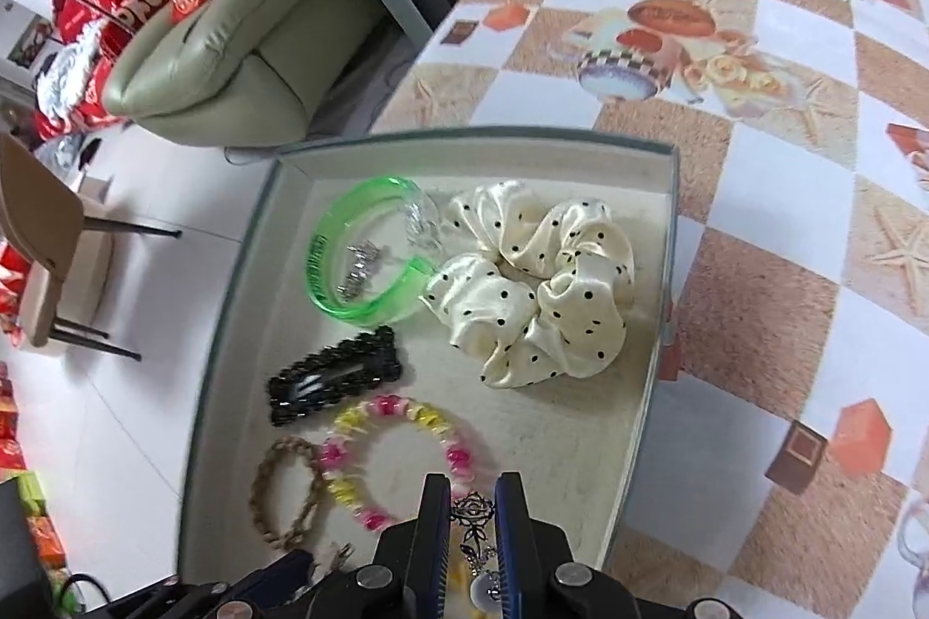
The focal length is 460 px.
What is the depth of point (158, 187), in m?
1.443
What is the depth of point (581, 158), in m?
0.171
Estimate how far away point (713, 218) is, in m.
0.168
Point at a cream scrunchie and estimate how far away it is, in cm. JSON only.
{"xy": [564, 325], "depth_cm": 14.9}
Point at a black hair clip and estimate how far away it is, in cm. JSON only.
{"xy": [363, 361], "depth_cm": 20.8}
